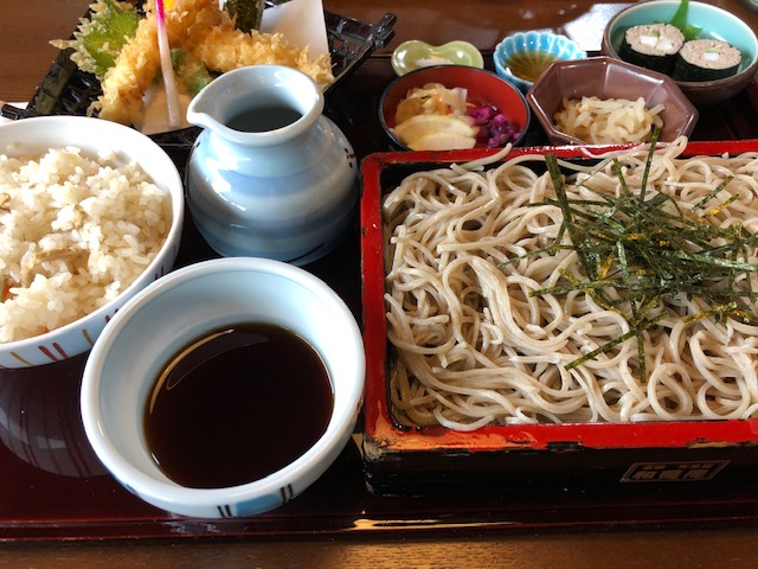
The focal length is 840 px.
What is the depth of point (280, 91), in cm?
35.7
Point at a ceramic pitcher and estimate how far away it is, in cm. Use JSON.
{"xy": [269, 167], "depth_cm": 34.8}
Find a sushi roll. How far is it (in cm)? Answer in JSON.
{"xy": [706, 61], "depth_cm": 45.4}
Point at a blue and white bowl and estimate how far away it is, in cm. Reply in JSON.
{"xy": [190, 321], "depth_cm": 33.3}
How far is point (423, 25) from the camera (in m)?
0.512
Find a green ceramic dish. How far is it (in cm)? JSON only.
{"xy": [434, 56], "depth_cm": 48.1}
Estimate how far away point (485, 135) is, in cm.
43.3
